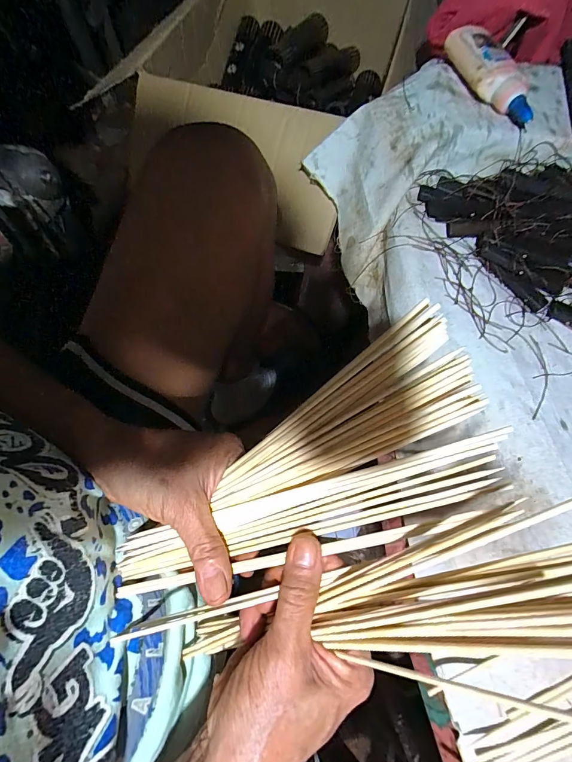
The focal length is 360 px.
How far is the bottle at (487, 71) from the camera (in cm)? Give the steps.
Endpoints: (454, 30), (530, 121)
Real size: about 11.0 cm
Size in pixels = sqrt((530 - 454)^2 + (121 - 30)^2) = 119 px
Depth = focal length * real size / size in pixels = 360 * 11.0 / 119 = 33.3 cm
